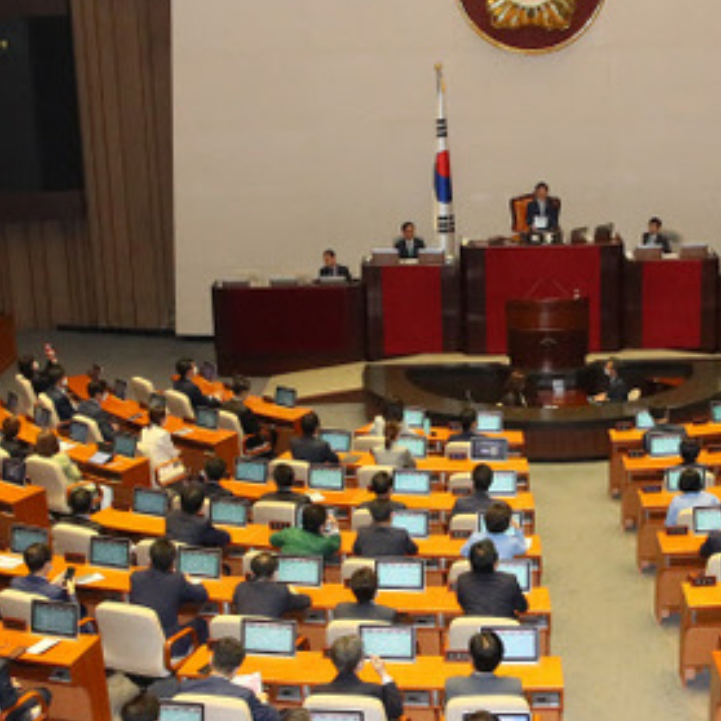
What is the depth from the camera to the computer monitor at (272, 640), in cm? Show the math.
Edges: (240, 635), (297, 639)
True size across the view ~ 35.0 cm
Size in the image = sqrt((297 - 240)**2 + (639 - 635)**2) = 57 px
Focal length ~ 1470 px
Distance = focal length * true size / size in the image = 1470 * 35.0 / 57 = 902.6 cm
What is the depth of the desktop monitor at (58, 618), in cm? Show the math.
Edges: (30, 616), (81, 616)
True size across the view ~ 33.5 cm
Size in the image = 81 - 30 = 51 px
Distance = focal length * true size / size in the image = 1470 * 33.5 / 51 = 965.6 cm
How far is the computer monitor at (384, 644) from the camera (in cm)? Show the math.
Edges: (360, 641), (417, 642)
True size across the view ~ 34.6 cm
Size in the image = sqrt((417 - 360)**2 + (642 - 641)**2) = 57 px
Distance = focal length * true size / size in the image = 1470 * 34.6 / 57 = 892.3 cm
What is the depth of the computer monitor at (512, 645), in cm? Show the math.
Edges: (482, 629), (541, 629)
True size across the view ~ 35.9 cm
Size in the image = 541 - 482 = 59 px
Distance = focal length * true size / size in the image = 1470 * 35.9 / 59 = 894.5 cm
